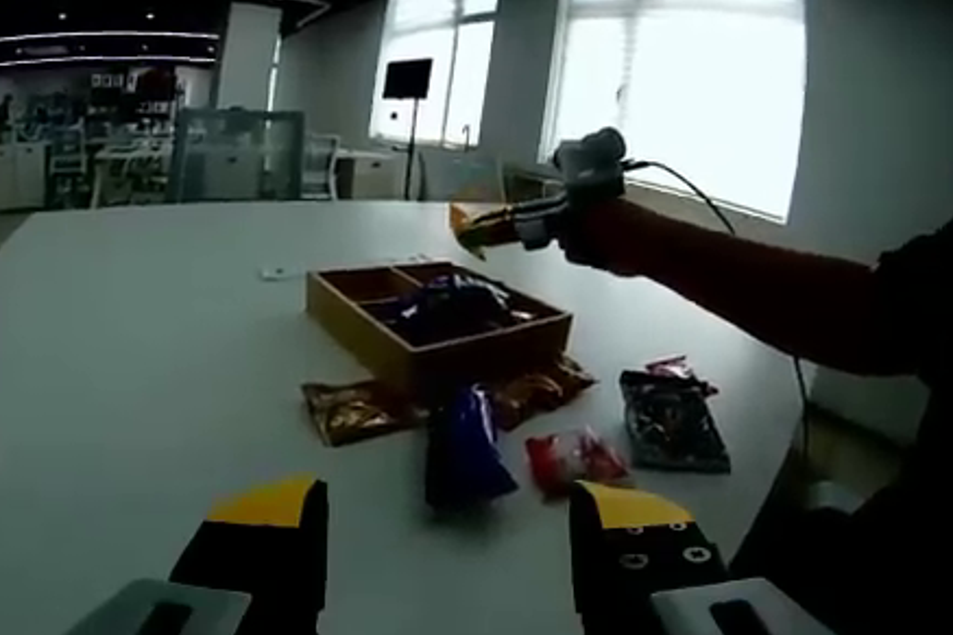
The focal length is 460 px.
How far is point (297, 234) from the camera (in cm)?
82.0
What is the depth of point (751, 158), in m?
1.972
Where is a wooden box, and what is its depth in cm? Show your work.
Position in the image: (345, 300)
Opposite edges: (326, 327), (570, 327)
Size in the image = 570 - 326 = 244 px
Physical size: about 24.6 cm
Depth = focal length * physical size / size in the image = 460 * 24.6 / 244 = 46.4 cm
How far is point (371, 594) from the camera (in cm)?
17.6
